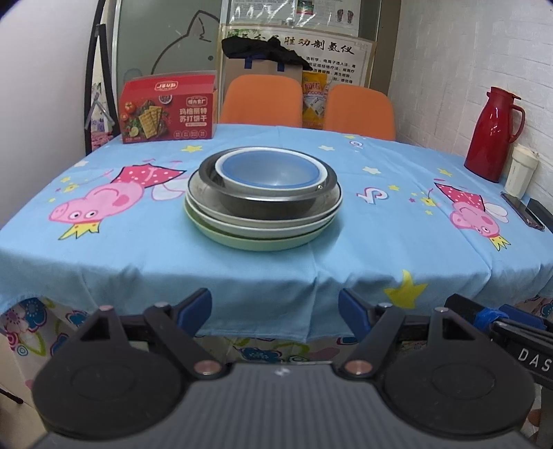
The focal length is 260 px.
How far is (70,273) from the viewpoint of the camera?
0.653 feet

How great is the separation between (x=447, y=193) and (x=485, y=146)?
0.358 m

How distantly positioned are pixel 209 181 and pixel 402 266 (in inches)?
8.26

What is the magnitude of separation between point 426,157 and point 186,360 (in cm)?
75.6

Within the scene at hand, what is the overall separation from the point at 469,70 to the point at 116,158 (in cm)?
120.4

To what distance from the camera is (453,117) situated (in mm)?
833

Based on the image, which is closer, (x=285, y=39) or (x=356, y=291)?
(x=356, y=291)

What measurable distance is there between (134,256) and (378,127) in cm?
118.9

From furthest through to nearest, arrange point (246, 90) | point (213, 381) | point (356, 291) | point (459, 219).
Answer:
point (246, 90)
point (459, 219)
point (356, 291)
point (213, 381)

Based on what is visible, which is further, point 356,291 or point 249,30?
point 249,30

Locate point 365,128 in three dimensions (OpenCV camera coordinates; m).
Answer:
(0.376, -0.479, 1.106)

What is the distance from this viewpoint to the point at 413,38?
1.014 m

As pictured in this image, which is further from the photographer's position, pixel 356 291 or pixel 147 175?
pixel 147 175

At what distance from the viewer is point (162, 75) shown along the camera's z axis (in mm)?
494

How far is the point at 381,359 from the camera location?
63mm

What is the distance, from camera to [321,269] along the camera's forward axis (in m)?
0.233

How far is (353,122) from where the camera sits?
3.591 feet

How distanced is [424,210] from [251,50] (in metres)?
1.262

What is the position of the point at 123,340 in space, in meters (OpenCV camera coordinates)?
(-0.052, 0.036, 0.065)

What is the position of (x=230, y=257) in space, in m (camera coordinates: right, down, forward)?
(-0.051, 0.025, 0.235)

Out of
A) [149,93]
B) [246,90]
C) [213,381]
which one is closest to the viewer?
[213,381]

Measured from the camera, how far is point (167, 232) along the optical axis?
25.4cm

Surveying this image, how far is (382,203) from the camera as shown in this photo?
0.361 metres
